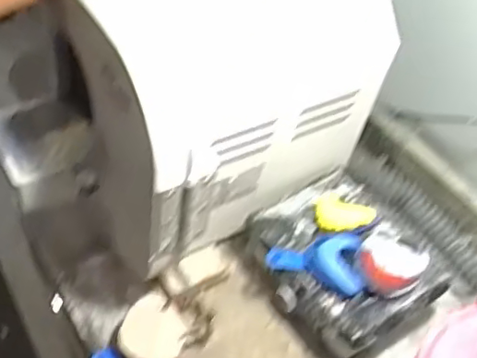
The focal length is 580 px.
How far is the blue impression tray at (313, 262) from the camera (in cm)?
69.1
